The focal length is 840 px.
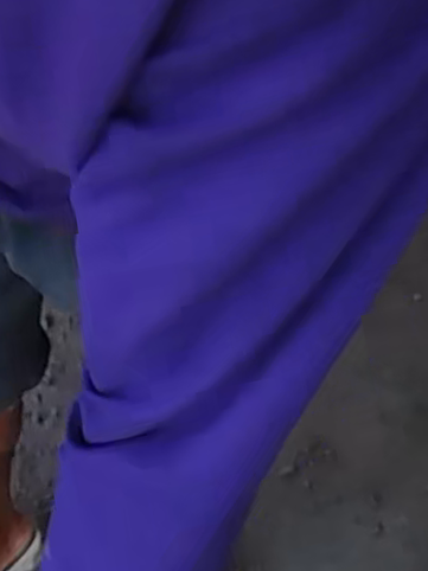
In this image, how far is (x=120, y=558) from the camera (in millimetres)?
328

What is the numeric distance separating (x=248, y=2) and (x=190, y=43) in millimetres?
16

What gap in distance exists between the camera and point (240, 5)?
0.15m

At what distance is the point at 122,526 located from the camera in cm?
32.4

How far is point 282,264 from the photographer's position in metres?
0.21

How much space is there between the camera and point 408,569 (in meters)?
1.13

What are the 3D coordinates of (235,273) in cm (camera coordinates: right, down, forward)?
(0.6, -0.3, 22.0)

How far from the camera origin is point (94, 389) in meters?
0.32

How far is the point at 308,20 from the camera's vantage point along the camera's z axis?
0.15 metres

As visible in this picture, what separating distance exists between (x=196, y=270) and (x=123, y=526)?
141 mm

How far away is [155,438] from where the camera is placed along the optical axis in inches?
11.88

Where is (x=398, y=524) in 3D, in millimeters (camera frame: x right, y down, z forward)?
(262, 339, 1172)

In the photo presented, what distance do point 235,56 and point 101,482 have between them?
0.22 meters

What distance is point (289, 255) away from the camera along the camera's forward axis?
211mm

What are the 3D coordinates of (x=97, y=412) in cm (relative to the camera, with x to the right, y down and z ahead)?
(-4.5, 4.9, 32.4)
